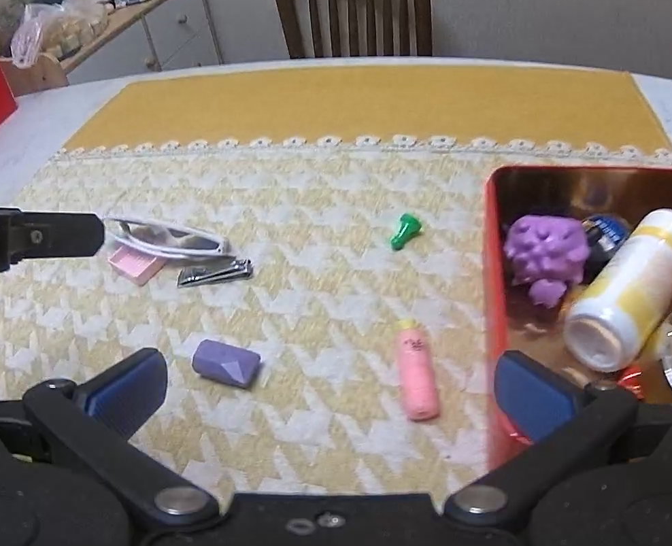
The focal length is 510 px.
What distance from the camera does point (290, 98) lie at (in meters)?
0.540

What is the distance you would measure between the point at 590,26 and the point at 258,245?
1.137 meters

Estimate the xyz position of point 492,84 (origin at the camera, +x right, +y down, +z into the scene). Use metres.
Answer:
(0.169, -0.200, 0.499)

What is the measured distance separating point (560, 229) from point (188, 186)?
32.7 centimetres

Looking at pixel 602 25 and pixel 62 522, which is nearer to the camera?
pixel 62 522

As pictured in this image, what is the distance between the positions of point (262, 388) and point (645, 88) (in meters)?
0.508

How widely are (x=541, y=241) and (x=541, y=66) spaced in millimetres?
364

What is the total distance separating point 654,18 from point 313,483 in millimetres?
1327

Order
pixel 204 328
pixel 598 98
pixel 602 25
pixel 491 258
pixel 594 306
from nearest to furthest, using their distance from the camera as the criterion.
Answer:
pixel 594 306 → pixel 491 258 → pixel 204 328 → pixel 598 98 → pixel 602 25

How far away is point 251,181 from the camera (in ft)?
1.444

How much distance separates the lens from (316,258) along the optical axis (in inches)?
14.26

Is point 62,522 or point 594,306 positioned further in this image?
point 594,306

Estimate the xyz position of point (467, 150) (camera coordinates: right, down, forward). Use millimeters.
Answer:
(115, -105, 422)

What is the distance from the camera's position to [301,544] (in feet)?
0.171

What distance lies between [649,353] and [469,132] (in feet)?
0.930

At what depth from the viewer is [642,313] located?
22.6 centimetres

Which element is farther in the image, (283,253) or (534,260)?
(283,253)

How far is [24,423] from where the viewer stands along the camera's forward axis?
0.075 m

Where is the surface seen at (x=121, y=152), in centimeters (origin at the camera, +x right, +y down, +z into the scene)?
(-24.1, -13.2, 52.1)

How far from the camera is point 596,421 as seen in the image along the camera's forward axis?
0.076 m

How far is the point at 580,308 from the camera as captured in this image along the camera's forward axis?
0.241 meters

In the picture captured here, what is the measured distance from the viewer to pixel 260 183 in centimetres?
43.6

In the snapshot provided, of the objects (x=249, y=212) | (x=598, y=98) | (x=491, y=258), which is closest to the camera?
(x=491, y=258)
